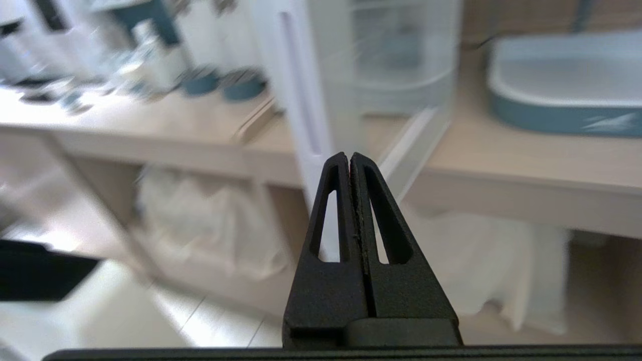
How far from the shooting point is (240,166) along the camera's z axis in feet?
2.503

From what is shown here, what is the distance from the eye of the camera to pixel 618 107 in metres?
0.493

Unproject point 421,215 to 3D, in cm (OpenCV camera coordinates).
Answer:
(23.0, 8.4, 76.4)

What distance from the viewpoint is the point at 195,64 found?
1.067 metres

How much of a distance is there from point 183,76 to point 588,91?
1051 mm

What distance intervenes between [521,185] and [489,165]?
0.056 m

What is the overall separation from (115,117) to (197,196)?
34.8cm

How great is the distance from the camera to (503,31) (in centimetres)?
89.2

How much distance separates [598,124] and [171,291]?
5.498ft

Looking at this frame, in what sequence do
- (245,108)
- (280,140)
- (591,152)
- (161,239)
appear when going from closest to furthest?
(591,152) → (280,140) → (245,108) → (161,239)

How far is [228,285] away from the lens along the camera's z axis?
4.207 ft

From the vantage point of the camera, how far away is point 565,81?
2.228 ft

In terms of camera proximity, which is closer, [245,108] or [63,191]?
[245,108]

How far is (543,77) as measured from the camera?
2.316 ft

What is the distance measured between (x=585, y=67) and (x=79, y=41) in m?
1.549

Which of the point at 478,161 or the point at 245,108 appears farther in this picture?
the point at 245,108

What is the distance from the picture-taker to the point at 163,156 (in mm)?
860

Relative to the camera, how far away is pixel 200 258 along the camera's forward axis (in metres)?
1.161

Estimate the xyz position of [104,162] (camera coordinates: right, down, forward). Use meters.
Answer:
(-0.844, -0.067, 1.246)

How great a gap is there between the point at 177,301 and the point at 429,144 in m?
1.416

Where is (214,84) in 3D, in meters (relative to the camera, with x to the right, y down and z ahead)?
(-0.338, -0.295, 1.009)

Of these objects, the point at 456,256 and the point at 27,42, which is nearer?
the point at 456,256

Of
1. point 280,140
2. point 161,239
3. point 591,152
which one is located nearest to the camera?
point 591,152
